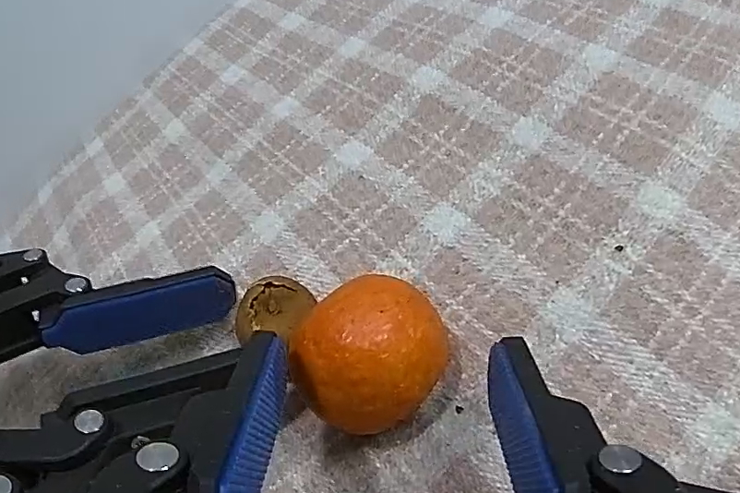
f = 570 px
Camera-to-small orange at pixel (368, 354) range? 12.0 centimeters
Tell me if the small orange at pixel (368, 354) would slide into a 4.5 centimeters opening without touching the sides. yes
